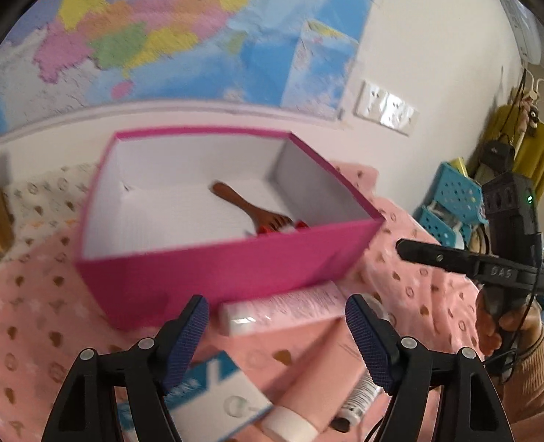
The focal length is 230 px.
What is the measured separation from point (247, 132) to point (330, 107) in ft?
0.63

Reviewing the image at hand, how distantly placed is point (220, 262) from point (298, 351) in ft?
0.41

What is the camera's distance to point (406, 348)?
0.201 feet

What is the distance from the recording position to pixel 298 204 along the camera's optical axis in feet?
1.24

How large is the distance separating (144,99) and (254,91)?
0.18 metres

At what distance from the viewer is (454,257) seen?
0.456 ft

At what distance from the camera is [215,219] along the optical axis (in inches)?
12.52

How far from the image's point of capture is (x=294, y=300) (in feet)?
0.72

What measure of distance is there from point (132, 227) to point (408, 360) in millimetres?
317

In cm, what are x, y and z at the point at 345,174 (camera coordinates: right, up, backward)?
(17.1, 11.2, -50.7)

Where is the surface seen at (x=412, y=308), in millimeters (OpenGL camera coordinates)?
(206, -125, -266)

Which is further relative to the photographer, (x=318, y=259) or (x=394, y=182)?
(x=394, y=182)

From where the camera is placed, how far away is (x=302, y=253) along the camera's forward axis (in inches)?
7.77

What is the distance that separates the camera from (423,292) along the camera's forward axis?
0.30 metres

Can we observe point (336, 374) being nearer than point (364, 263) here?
Yes

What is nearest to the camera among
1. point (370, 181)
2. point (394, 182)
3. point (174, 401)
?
point (174, 401)

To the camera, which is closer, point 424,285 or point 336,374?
point 336,374

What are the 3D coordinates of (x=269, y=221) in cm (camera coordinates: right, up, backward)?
(-0.3, 0.0, -32.3)

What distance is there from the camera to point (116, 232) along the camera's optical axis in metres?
0.25

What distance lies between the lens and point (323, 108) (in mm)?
409

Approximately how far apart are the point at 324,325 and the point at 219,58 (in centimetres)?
39.9

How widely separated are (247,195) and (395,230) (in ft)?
1.00

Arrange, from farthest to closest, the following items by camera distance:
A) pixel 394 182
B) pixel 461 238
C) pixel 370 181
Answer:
pixel 461 238 > pixel 394 182 > pixel 370 181
